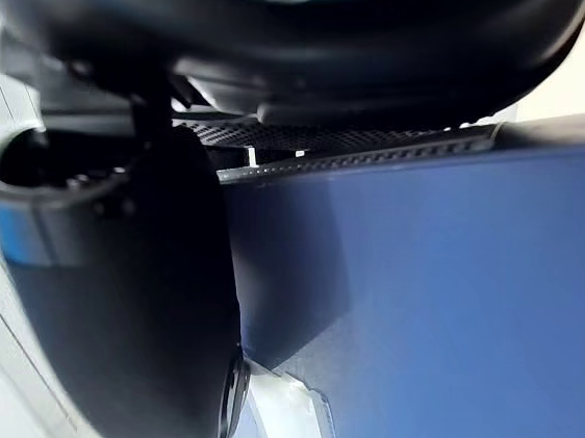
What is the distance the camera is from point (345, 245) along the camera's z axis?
57 millimetres

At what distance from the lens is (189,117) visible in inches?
2.49

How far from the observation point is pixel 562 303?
41mm

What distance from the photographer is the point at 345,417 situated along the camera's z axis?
0.073m

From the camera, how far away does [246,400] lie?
0.091 m

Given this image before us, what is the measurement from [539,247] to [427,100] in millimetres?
31

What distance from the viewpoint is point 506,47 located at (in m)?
0.048

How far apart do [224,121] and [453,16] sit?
4.2 centimetres

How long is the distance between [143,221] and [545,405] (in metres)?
0.070

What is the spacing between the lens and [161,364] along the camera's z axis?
59mm

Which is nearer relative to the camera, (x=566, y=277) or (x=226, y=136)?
(x=566, y=277)

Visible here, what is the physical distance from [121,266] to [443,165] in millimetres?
50

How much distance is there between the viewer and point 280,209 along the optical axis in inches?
2.46

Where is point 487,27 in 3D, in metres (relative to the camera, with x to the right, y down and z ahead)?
(0.028, -0.028, 0.045)

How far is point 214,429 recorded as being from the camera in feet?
0.242

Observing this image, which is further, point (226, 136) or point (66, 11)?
point (226, 136)

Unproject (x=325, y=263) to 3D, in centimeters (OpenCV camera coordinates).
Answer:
(0.6, 0.9, 6.1)

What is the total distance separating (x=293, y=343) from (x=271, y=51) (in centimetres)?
6.0

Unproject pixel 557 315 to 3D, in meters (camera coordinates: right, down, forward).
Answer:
(0.037, 0.014, 0.041)

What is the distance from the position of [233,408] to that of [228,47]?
0.079 meters
